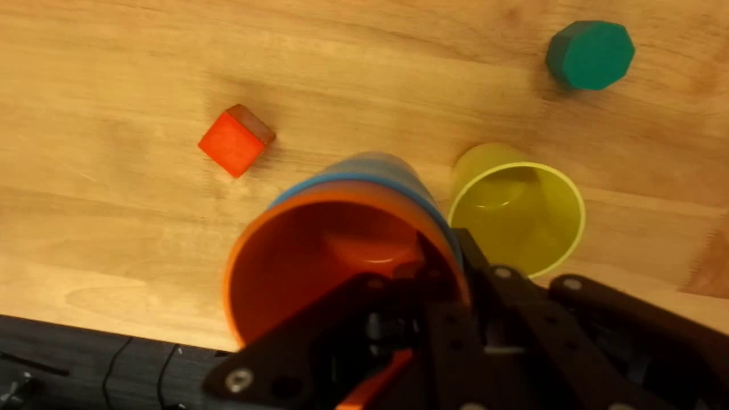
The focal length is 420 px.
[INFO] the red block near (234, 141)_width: 37 mm
